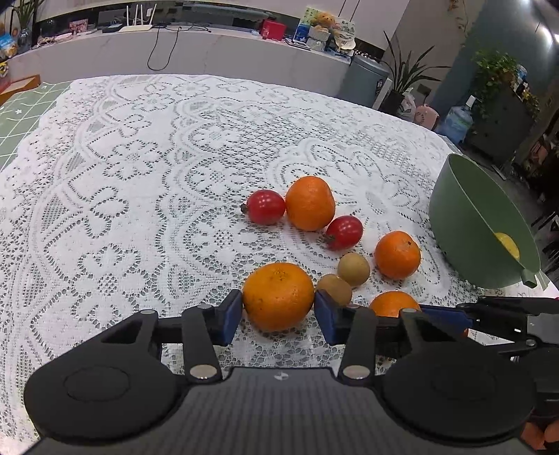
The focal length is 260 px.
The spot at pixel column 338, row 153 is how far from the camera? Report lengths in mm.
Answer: 341
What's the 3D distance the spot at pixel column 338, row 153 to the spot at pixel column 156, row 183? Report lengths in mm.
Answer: 238
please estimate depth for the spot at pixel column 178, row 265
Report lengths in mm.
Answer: 180
